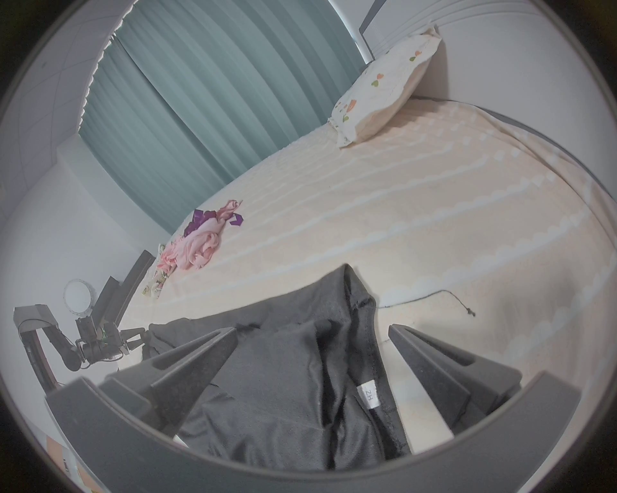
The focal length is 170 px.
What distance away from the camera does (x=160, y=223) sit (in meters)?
2.05

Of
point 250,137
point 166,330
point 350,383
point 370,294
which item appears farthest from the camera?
point 250,137

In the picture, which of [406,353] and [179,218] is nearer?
[406,353]

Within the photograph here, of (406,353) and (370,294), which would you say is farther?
(370,294)

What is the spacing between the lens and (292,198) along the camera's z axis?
1.220 feet

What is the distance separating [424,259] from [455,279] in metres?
0.04

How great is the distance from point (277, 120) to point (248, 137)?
1.003 ft

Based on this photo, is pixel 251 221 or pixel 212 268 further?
pixel 251 221

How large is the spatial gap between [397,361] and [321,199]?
10.71 inches

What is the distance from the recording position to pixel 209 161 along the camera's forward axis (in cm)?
139.9

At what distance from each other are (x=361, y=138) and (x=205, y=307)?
0.54 meters

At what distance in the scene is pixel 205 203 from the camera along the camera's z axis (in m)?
1.30

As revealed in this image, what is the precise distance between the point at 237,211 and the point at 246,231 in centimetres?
20.3

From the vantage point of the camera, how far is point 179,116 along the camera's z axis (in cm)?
103.9

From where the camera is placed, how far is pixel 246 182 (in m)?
0.84

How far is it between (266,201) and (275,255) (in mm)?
243

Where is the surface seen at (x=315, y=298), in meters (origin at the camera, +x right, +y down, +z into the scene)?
(0.008, 0.054, 0.165)

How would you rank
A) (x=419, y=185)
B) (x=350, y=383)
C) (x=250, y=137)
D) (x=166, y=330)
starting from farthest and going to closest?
(x=250, y=137), (x=166, y=330), (x=419, y=185), (x=350, y=383)

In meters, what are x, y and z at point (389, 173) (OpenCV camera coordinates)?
(0.140, -0.124, 0.253)

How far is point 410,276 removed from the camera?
0.14 meters

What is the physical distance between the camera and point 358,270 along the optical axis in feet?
0.57

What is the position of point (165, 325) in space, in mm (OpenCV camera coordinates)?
(-358, 200, 314)

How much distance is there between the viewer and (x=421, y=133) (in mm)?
282
